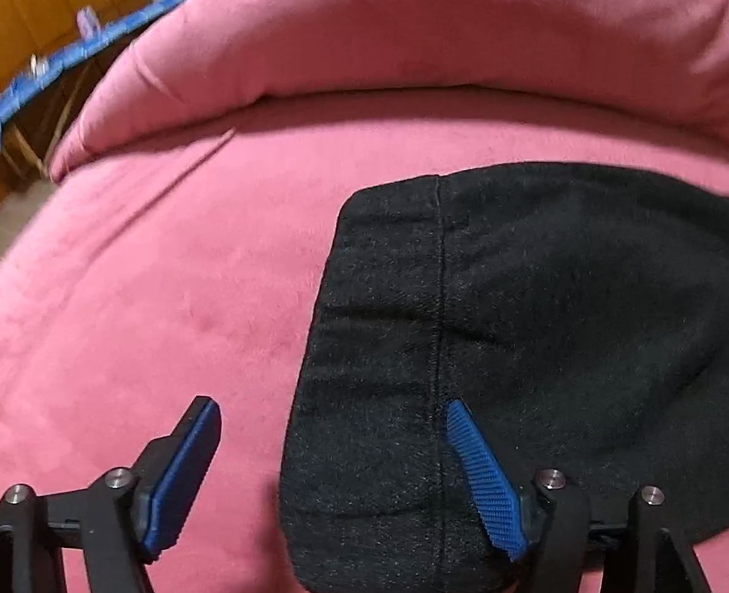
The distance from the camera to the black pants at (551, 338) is 0.134 meters.
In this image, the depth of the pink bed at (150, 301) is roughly 0.224 meters.
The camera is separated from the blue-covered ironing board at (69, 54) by 1.495 meters.
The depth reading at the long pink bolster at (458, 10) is 0.231 meters.
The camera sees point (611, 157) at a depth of 0.244 meters.
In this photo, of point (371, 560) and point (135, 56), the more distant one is point (135, 56).
